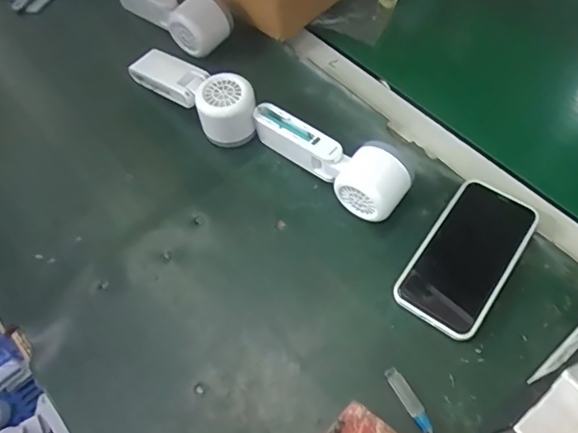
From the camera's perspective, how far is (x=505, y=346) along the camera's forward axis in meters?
0.413

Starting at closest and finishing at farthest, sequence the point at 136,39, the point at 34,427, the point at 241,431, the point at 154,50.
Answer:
1. the point at 241,431
2. the point at 154,50
3. the point at 136,39
4. the point at 34,427

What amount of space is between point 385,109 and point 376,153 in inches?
3.99

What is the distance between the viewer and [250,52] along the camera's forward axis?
22.95 inches

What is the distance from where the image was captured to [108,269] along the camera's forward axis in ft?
1.492

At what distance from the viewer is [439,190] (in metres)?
0.486

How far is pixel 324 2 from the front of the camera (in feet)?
1.955

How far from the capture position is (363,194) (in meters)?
0.446

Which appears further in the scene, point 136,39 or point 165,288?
point 136,39

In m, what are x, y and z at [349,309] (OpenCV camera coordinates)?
(0.052, 0.079, 0.427)

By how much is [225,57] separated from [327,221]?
25.3 centimetres

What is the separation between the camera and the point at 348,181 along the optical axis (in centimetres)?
44.7

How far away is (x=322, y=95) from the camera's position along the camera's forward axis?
1.834 ft

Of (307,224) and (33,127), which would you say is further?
(33,127)

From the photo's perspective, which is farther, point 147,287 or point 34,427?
point 34,427

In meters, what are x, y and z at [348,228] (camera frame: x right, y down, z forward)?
(0.056, 0.011, 0.472)

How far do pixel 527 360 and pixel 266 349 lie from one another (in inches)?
8.43

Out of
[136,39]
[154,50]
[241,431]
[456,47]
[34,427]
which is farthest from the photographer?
[34,427]

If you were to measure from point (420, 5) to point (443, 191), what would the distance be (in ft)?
1.198

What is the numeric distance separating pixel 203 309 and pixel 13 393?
34.51 inches

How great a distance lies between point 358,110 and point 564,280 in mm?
260

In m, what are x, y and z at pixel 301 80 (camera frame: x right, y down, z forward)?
(0.014, -0.153, 0.566)

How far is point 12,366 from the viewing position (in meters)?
1.081
